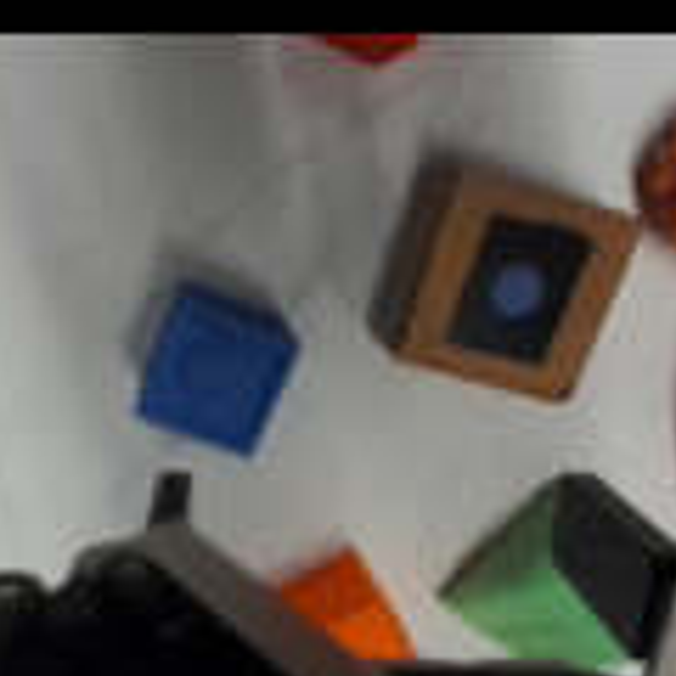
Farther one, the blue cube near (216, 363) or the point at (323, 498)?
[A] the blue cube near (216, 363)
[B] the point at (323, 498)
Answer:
[B]
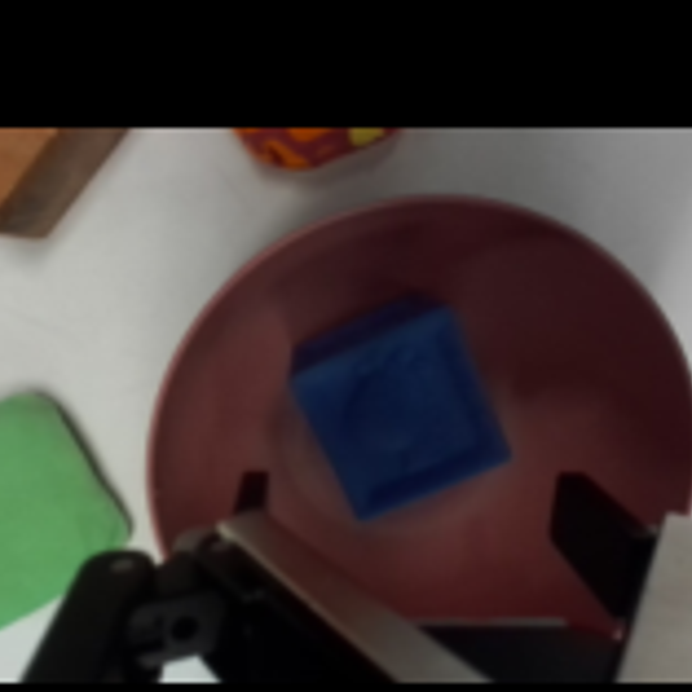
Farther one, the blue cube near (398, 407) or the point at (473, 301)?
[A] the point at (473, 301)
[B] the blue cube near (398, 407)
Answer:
[A]
